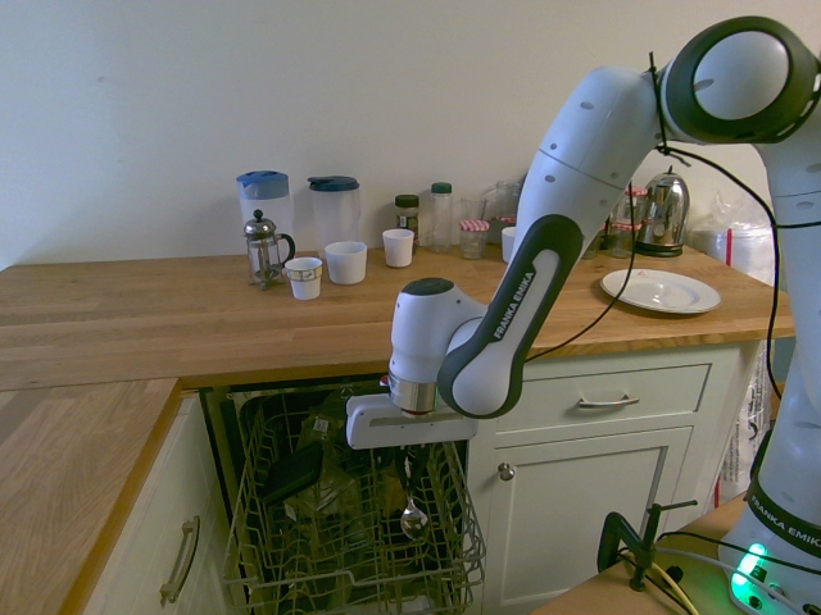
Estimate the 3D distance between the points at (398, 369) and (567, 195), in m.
0.317
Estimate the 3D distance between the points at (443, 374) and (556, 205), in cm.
23.1
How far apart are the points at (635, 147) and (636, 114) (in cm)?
3.4
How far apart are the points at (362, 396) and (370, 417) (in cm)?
3.1
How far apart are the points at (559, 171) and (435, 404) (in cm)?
35.1
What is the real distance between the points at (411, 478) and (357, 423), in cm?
15.1
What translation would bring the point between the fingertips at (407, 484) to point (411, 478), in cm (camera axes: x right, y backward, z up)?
0.6, 1.3, 1.5
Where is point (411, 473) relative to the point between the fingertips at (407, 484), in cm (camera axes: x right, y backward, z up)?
0.6, 1.3, 2.3
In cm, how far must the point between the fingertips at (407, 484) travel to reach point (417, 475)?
3.1
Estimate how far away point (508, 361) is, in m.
0.582
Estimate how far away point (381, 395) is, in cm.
74.0
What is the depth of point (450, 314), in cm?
67.5
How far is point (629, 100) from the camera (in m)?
0.524
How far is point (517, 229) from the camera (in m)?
0.587
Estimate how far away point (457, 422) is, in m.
0.772
